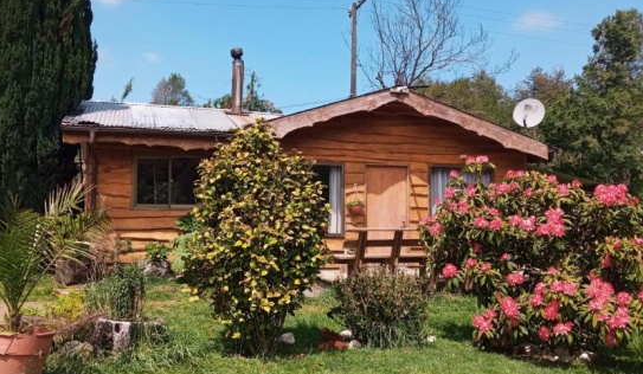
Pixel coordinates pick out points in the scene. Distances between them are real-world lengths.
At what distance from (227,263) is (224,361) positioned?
1.00m

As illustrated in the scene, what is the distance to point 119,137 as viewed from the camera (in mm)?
11297

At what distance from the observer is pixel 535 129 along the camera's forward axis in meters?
22.4

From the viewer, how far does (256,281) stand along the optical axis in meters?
6.17

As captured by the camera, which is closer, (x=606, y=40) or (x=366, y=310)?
(x=366, y=310)

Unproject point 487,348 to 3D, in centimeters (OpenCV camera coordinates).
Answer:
(193, 188, 738)

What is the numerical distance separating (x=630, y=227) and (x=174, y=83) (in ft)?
169

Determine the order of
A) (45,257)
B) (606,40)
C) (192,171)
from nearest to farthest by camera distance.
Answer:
(45,257) → (192,171) → (606,40)

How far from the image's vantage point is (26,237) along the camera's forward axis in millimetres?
5241

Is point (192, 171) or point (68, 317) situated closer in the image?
point (68, 317)

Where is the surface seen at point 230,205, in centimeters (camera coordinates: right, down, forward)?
(-95, 19, 650)

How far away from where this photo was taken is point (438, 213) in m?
7.89

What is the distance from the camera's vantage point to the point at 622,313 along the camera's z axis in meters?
6.22

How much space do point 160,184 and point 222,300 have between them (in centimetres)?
643

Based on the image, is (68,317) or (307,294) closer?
(68,317)

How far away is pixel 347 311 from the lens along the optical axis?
7.36m

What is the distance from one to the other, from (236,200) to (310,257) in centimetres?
98

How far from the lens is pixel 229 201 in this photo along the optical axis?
6528 mm

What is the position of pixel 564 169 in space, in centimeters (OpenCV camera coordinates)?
(800, -57, 2100)

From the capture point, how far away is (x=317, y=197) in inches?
263

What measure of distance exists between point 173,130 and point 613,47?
30363 millimetres

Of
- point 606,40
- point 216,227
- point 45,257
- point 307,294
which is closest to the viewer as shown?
point 45,257

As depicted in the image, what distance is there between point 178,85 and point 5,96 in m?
44.6
